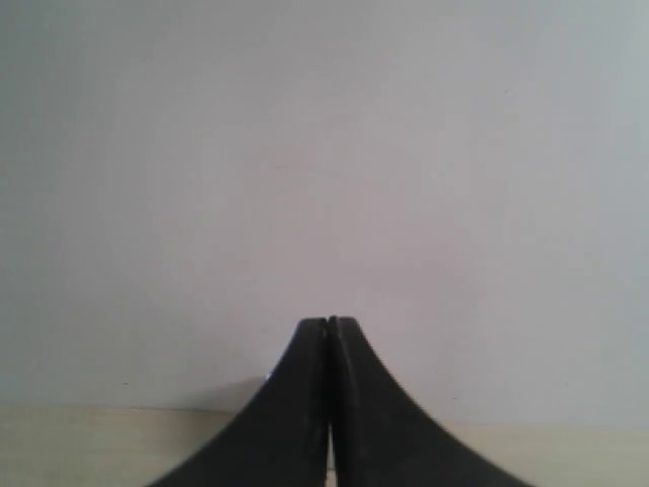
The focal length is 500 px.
What distance separates the bare wall @ (325, 152) from the camera? No need to be exact. 67cm
In three-dimensional space, how far apart are the bare wall @ (325, 152) and the surface at (154, 268)? No need to be exact. 27cm
Quick one: depth of the surface at (392, 371)? No need to be exact. 77cm
What depth does the camera see the surface at (68, 241) at? No need to be exact. 62cm
Could you estimate how much farther the surface at (604, 213) is from the camera than the surface at (41, 423)? No need to be exact. 17cm
